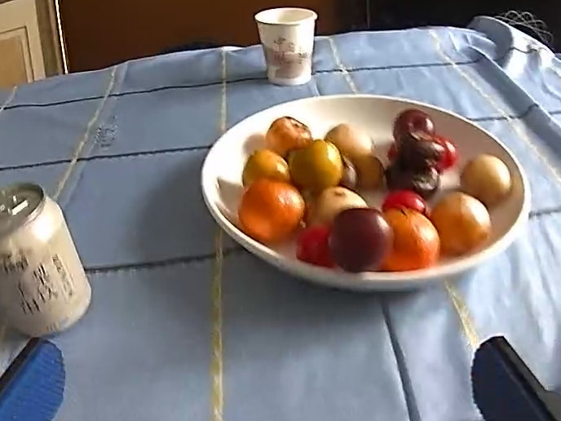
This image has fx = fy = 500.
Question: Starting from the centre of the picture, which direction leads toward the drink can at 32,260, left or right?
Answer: Left

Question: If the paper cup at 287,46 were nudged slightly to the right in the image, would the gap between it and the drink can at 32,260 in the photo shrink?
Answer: No

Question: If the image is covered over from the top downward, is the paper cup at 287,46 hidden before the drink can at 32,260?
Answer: Yes

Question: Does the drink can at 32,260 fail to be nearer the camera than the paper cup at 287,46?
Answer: No

